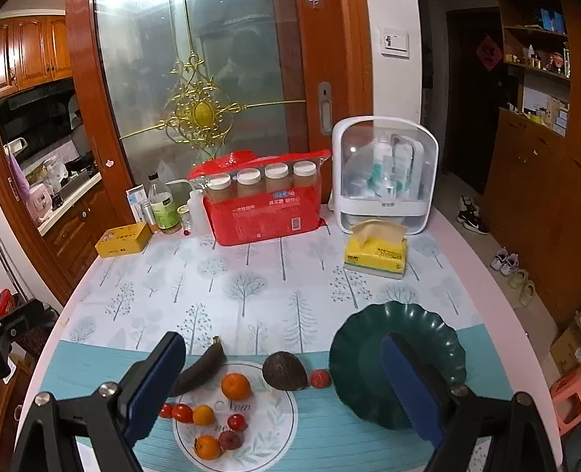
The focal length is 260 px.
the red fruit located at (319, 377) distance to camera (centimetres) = 34.9
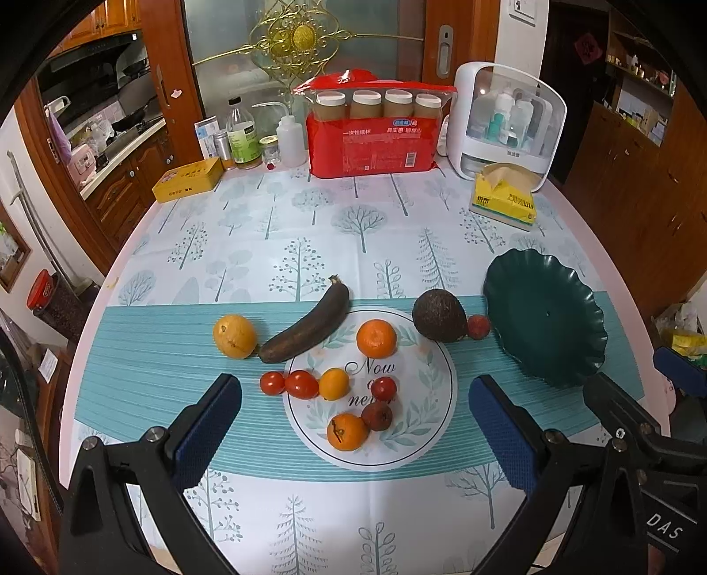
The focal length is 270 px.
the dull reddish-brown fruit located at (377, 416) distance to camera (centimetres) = 25.3
